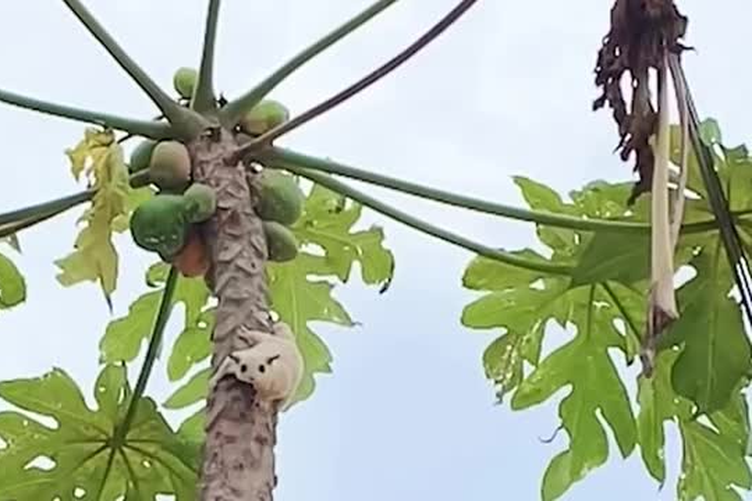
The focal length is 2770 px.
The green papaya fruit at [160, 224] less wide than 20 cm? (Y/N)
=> Y
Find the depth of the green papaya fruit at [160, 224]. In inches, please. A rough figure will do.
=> 196 in or so.
